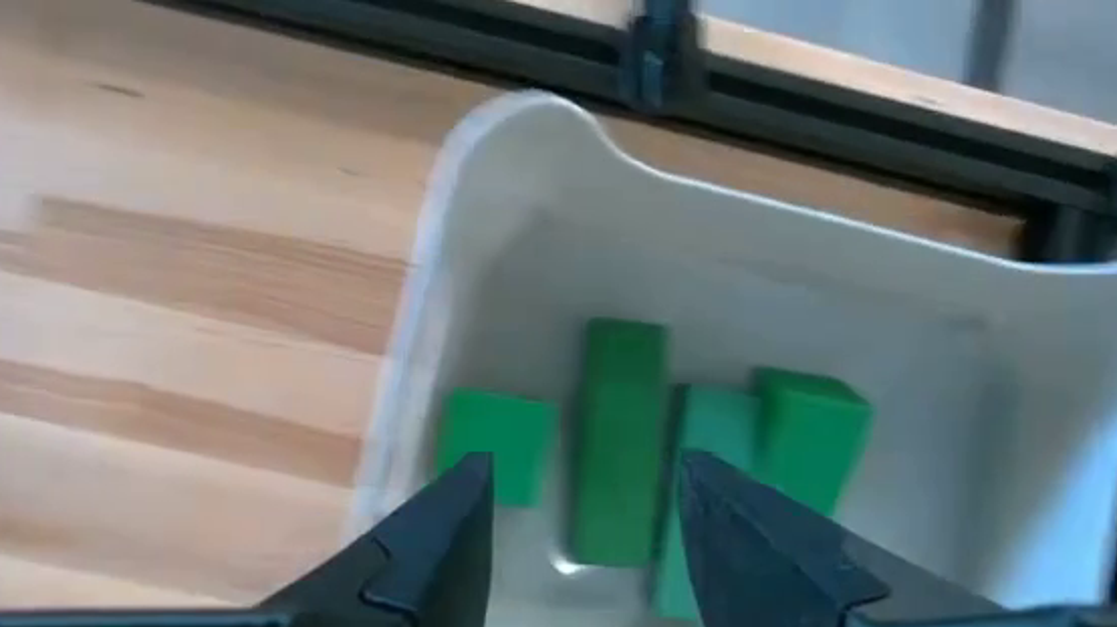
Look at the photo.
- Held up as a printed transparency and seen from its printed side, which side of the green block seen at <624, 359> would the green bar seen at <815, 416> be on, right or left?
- Right
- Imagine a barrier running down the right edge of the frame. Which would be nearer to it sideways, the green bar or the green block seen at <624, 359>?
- The green bar
